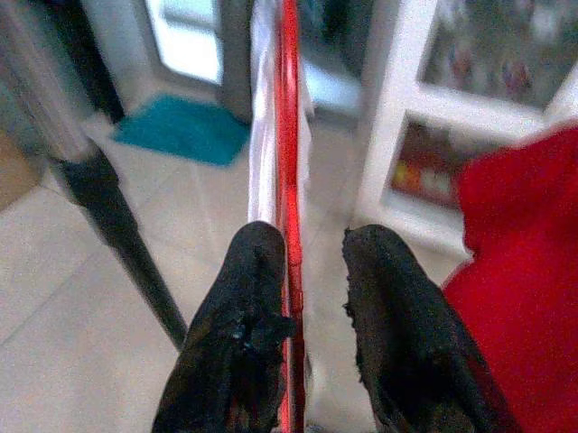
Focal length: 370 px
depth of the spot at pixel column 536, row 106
68.1 centimetres.

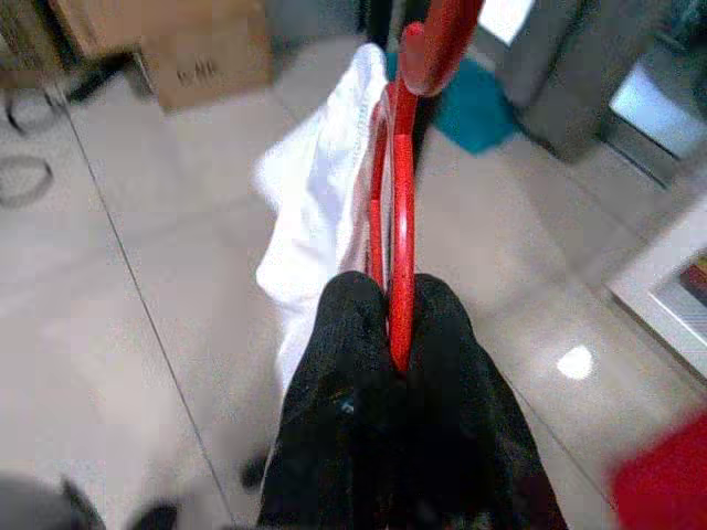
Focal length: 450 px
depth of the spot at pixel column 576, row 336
90.1 centimetres.

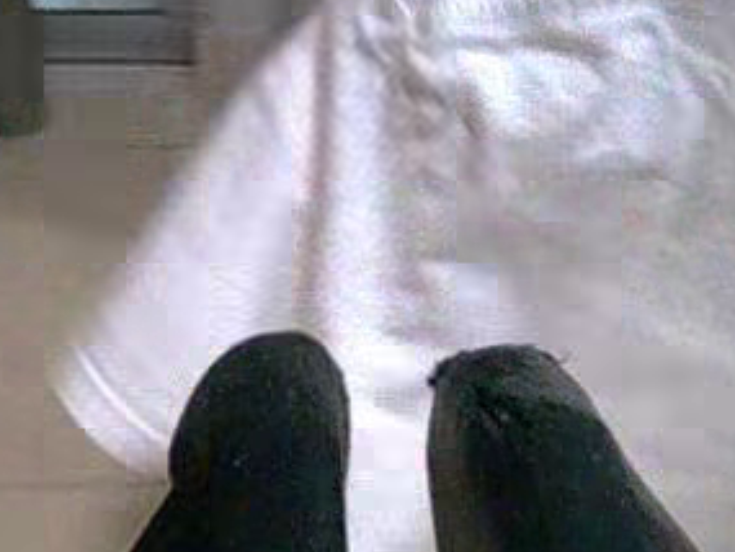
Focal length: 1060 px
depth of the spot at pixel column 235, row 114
30.0 centimetres.

